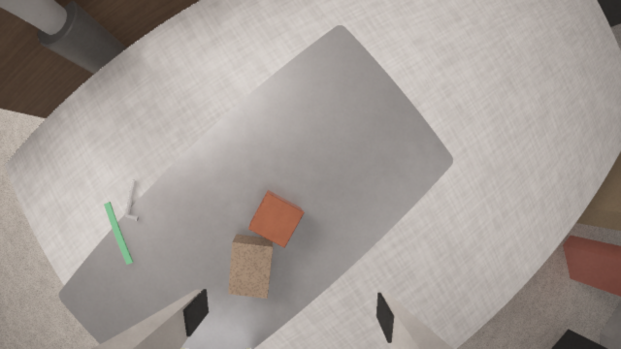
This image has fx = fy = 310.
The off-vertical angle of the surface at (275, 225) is 90 degrees.
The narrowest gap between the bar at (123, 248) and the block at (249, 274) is 6 inches.
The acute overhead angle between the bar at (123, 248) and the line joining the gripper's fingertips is 70 degrees.
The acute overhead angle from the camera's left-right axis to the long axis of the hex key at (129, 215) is 73 degrees.
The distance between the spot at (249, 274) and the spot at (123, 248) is 8 inches.
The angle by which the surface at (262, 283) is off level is 0 degrees.
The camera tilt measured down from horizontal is 82 degrees.
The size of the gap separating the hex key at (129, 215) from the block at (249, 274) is 6 inches.
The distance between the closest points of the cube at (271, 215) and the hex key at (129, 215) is 6 inches.
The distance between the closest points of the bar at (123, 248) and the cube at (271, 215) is 7 inches.
